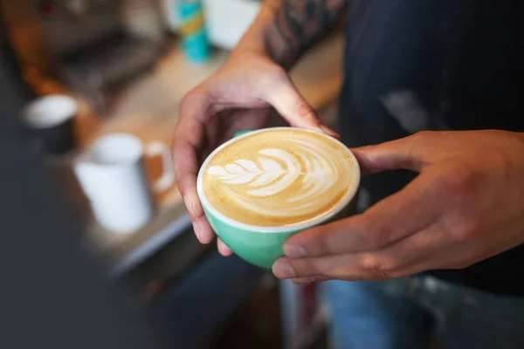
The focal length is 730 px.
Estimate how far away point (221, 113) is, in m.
0.633
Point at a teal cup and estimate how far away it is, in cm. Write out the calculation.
Position in the image: (267, 237)
Edge pixels: (211, 227), (355, 206)
Span in the image = sqrt((355 - 211)^2 + (227 - 206)^2) = 146 px
Real span: about 10.1 cm
Depth = focal length * real span / span in the image = 730 * 10.1 / 146 = 50.5 cm
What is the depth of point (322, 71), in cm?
95.3
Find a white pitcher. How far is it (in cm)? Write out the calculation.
Position in the image: (122, 181)
Edge pixels: (120, 232), (123, 133)
Span in the image = sqrt((123 - 120)^2 + (232 - 133)^2) = 99 px
Real span: about 9.6 cm
Depth = focal length * real span / span in the image = 730 * 9.6 / 99 = 70.8 cm
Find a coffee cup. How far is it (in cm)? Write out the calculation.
Position in the image: (276, 188)
Edge pixels: (204, 213), (356, 160)
Span in the image = sqrt((356 - 204)^2 + (213 - 160)^2) = 161 px
Real span: about 11.7 cm
Depth = focal length * real span / span in the image = 730 * 11.7 / 161 = 53.0 cm
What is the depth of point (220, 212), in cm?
51.8
